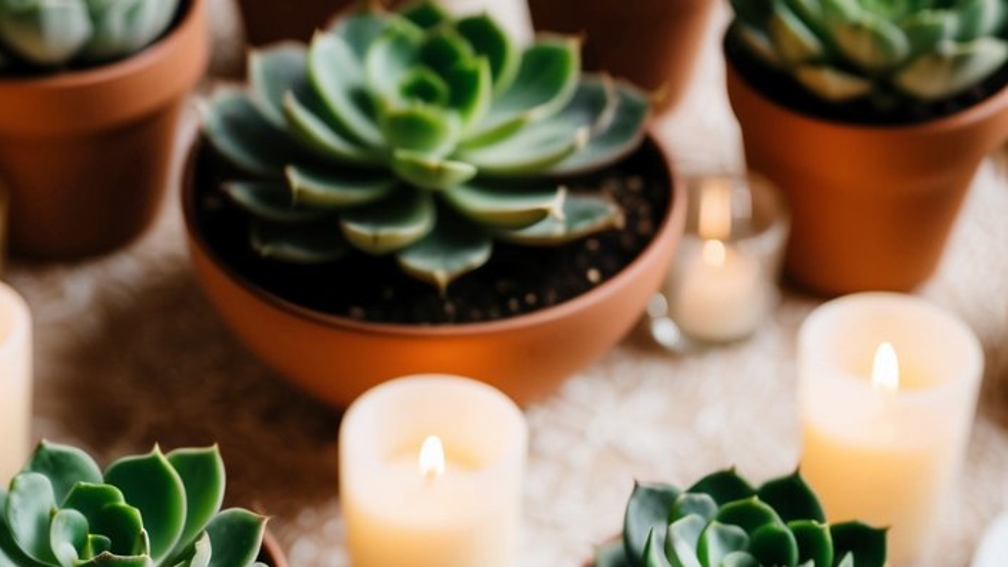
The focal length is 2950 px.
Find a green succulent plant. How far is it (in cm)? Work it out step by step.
Location: (418, 141)
Endpoints: (216, 148), (642, 133)
Size in pixels = √((642 − 216)² + (148 − 133)²) = 426 px
Real size ≈ 15.7 cm
Depth = focal length × real size ÷ size in pixels = 2950 × 15.7 ÷ 426 = 108.7 cm
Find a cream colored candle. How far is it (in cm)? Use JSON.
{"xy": [431, 509], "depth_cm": 103.8}
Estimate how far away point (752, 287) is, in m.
1.181
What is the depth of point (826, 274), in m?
1.215
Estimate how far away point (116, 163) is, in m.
1.199
